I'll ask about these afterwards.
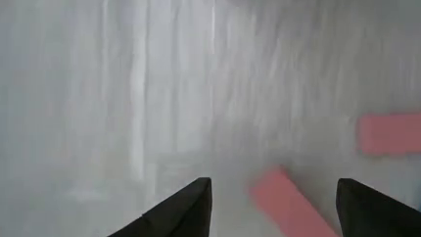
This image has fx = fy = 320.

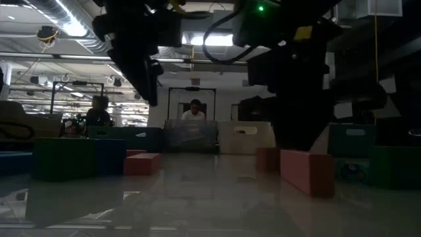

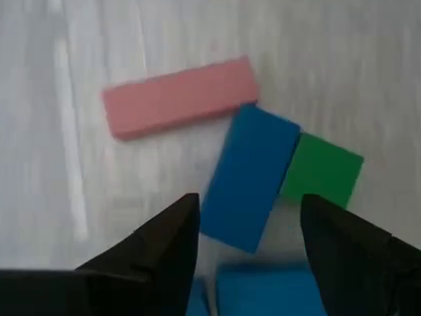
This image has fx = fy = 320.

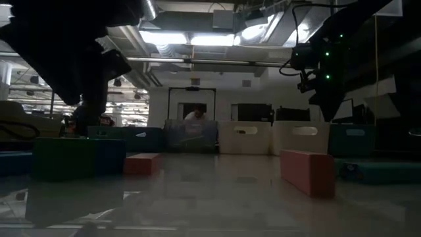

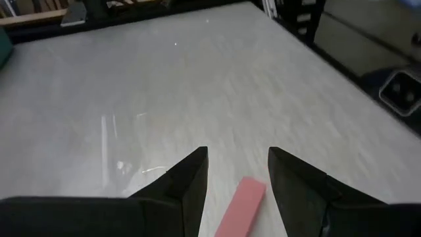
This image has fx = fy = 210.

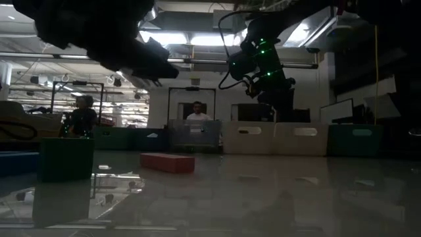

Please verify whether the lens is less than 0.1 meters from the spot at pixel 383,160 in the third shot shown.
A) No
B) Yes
A)
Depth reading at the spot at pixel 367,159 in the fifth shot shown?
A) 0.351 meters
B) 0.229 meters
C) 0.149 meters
B)
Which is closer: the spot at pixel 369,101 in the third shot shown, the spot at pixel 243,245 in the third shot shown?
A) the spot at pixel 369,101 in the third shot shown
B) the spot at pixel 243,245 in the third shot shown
B)
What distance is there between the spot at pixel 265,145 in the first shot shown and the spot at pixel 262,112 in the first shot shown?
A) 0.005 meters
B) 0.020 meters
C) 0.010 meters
B)
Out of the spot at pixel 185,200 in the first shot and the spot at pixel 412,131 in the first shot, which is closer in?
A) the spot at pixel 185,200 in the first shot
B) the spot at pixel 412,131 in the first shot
A)
